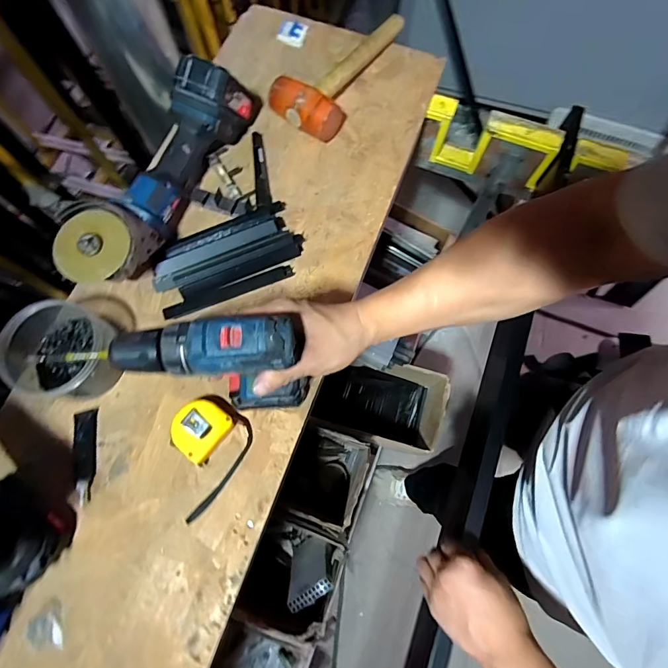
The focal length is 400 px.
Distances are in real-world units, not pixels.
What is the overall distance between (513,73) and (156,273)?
153.5cm

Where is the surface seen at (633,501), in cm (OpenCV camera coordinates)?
(20.4, 11.4, 27.3)

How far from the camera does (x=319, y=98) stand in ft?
1.968

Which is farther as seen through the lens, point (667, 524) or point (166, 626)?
point (166, 626)

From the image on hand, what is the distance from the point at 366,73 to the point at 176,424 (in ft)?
2.087

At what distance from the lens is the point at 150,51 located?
59.5 centimetres

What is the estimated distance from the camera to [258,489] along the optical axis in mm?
492

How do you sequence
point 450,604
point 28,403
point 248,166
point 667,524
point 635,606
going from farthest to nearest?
point 248,166 > point 28,403 > point 450,604 > point 635,606 > point 667,524

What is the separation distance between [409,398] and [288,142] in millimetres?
818

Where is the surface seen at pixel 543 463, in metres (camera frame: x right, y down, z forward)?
(0.230, 0.143, 0.441)

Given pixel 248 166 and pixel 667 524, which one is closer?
pixel 667 524

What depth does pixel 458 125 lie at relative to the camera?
1.756m

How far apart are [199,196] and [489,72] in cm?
138.3

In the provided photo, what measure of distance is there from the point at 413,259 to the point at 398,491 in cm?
75.4

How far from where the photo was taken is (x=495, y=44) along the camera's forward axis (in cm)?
139.5

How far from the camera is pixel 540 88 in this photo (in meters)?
1.473

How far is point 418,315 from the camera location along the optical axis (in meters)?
0.387

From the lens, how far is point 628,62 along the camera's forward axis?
50.68 inches

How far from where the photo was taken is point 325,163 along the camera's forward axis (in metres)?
0.635

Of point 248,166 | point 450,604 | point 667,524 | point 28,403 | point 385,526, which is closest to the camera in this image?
point 667,524

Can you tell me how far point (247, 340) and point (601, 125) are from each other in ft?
5.763

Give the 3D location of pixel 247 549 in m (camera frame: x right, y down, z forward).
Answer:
(-0.103, 0.255, 0.475)

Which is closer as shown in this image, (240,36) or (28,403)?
(28,403)
